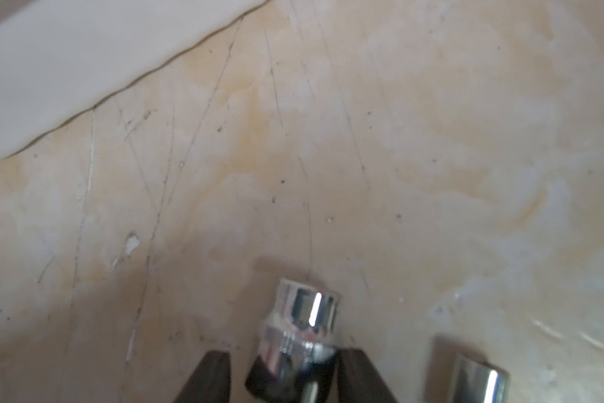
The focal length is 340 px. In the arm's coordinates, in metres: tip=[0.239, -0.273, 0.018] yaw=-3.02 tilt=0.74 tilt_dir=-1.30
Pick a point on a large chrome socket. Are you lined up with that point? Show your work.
Large chrome socket: pixel (293, 366)
Going straight down, the gripper lands at: (280, 367)
Gap right in the picture ≈ 0.004 m
Gap up in the picture ≈ 0.002 m
Picture right, in the arm's axes = (cos(yaw), sin(yaw)) = (cos(-3.02), sin(-3.02)) = (-0.993, -0.121)
Picture up, in the arm's axes = (-sin(yaw), cos(yaw)) = (0.121, -0.993)
Move = gap right × picture right + gap up × picture up = 0.004 × (-0.993, -0.121) + 0.002 × (0.121, -0.993) = (-0.004, -0.002) m
Goal = tip + move = (0.239, -0.273) + (-0.004, -0.002) = (0.235, -0.275) m
Distance to move = √((-0.004)² + (-0.002)²) = 0.004 m
Lined up (within 0.02 m)? 0.004 < 0.02, so yes
